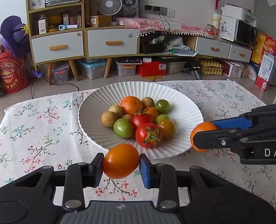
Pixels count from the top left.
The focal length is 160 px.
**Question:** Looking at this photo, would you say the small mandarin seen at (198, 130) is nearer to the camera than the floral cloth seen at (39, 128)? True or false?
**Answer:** True.

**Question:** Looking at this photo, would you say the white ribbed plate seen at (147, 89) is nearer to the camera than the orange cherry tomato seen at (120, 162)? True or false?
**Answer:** False.

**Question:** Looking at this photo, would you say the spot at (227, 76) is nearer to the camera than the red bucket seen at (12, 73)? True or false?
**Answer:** False.

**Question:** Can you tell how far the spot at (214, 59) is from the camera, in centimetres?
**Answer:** 152.3

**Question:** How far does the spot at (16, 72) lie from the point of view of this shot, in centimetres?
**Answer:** 94.3

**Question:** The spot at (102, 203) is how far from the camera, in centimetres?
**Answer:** 5.8

